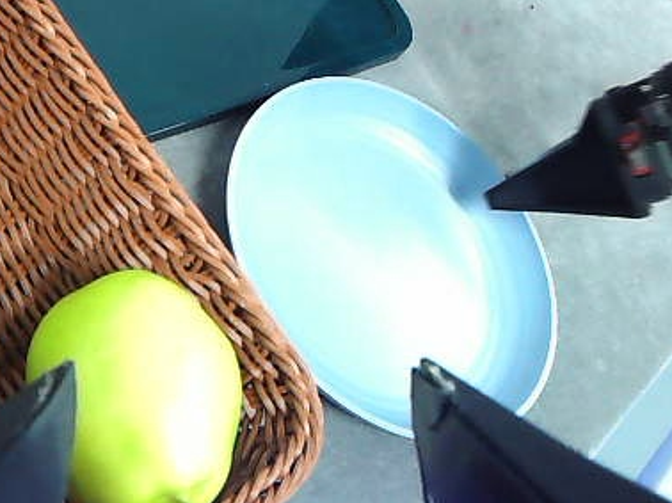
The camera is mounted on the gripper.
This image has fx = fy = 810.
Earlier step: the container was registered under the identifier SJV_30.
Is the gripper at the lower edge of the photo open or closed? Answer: Open
Should the end effector go left or right so it's aligned with the bright green stemmed fruit seen at (141, 393)? Answer in JSON. Answer: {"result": "left"}
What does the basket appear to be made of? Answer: The basket appears to be made of woven wicker.
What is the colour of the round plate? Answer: Light blue
Robot, how far forward along the gripper's pointing direction is the bright green stemmed fruit seen at (141, 393) from your fingertips? Use centimeters. Answer in JSON. Answer: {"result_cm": 10.8}
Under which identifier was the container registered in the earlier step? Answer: SJV_30
